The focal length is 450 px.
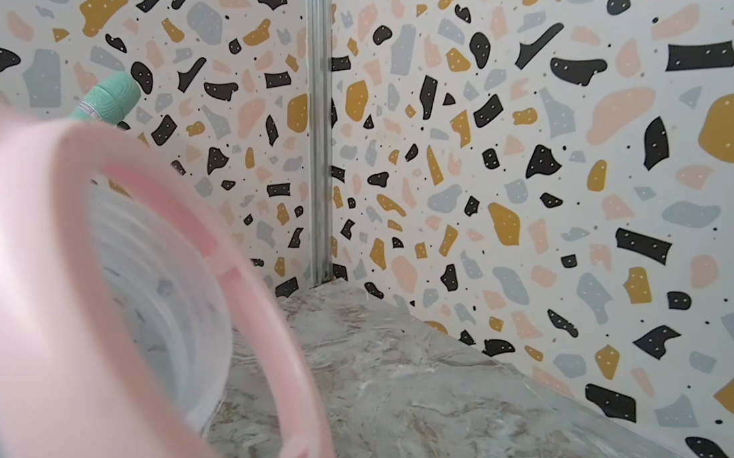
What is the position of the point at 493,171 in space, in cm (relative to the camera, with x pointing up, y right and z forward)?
(7.4, 17.0, 65.7)

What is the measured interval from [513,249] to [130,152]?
0.63m

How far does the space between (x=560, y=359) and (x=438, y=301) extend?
19.4 centimetres

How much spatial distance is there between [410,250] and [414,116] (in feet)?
0.68

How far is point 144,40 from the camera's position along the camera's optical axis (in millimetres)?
619

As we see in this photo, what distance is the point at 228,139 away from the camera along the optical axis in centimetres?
74.2

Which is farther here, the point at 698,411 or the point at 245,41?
the point at 245,41

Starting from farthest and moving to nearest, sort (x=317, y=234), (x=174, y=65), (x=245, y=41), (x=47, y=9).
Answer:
1. (x=317, y=234)
2. (x=245, y=41)
3. (x=174, y=65)
4. (x=47, y=9)

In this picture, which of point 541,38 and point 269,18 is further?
point 269,18

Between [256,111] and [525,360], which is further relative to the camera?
[256,111]

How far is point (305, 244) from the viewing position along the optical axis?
0.91m

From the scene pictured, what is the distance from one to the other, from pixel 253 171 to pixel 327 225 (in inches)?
7.76

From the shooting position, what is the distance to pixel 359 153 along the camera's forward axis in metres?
0.82

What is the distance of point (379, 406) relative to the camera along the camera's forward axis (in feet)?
1.85

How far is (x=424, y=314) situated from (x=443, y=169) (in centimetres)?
23.6

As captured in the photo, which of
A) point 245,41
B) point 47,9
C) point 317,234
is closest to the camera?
point 47,9

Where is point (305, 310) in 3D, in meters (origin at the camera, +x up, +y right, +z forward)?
(-0.133, -0.112, 0.776)

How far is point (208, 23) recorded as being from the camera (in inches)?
26.74

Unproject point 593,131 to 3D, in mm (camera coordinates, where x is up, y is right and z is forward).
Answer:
(104, 258, 564)

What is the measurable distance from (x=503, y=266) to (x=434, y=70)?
0.28 metres

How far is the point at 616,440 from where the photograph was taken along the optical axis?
54.9 cm

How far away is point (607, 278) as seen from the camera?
585 mm

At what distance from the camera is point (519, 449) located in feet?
1.71
